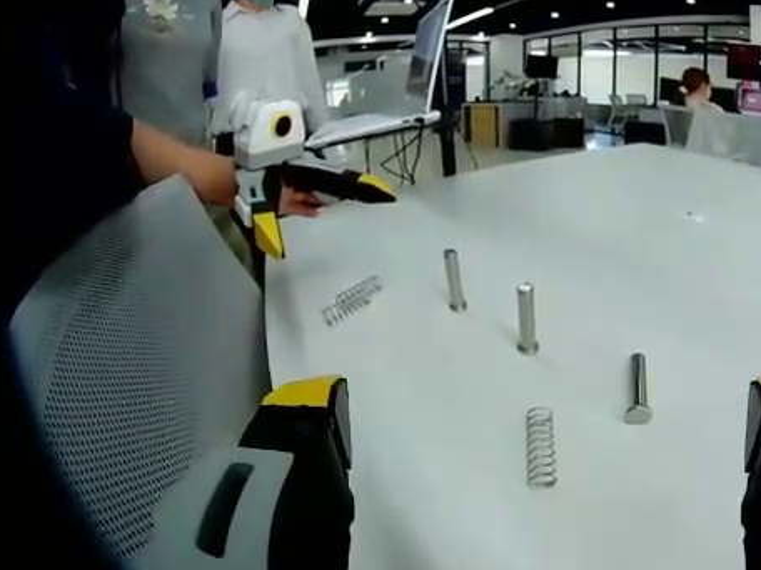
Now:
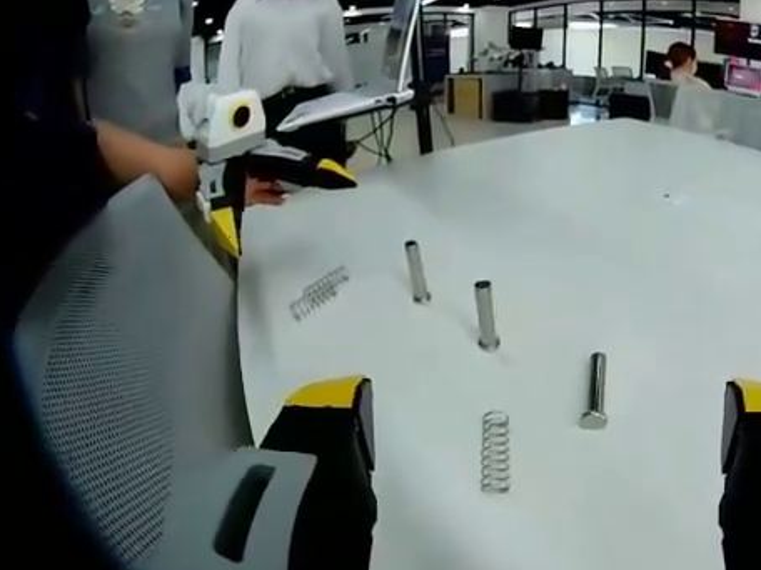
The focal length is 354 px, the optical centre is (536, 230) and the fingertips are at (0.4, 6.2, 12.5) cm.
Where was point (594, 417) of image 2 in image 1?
[639, 411]
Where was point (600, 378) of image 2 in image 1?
[642, 376]
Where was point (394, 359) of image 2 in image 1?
[429, 362]
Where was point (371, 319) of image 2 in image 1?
[405, 325]
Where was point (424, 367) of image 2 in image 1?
[464, 369]
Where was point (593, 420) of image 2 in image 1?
[637, 415]
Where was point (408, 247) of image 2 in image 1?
[446, 255]
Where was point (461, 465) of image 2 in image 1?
[504, 461]
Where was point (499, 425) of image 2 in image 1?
[543, 421]
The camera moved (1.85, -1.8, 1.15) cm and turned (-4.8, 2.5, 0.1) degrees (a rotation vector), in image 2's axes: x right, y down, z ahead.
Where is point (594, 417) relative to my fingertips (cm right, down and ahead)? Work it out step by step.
Match in image 1: (639, 411)
Lens distortion: noticeable, but triangulation still works here
Corrected for the turn = (639, 411) rotated by (4.8, -2.5, -0.1) degrees = (619, 373)
Parallax in y = 373 - 417 = -44 px
Pixels from centre = 373 - 230 = 143 px
Depth = (focal length × move down - pixels from centre × move ahead) / parallax = (354 × (-1.8) - 143 × 1.15) / (-44) = (-637.2 - 164.45) / (-44) = -801.65 / (-44) = 18.2 cm
Right of the camera ≈ 3.4 cm
Down from the camera ≈ 10.8 cm
From the fingertips = (right, down, depth) - fingertips = (3.4, 10.8, 18.2) - (0.4, 6.2, 12.5) = (3.0, 4.6, 5.7) cm
Would closing now pinch that exact spot? no
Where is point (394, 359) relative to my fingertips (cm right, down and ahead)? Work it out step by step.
Match in image 1: (429, 362)
Lens distortion: too large to triangulate
Estimated depth ≈ 23.9 cm
Right of the camera ≈ -10.7 cm
Down from the camera ≈ 9.7 cm
From the fingertips = (right, down, depth) - fingertips = (-10.7, 9.7, 23.9) - (0.4, 6.2, 12.5) = (-11.1, 3.5, 11.4) cm
Would closing now pinch that exact spot? no
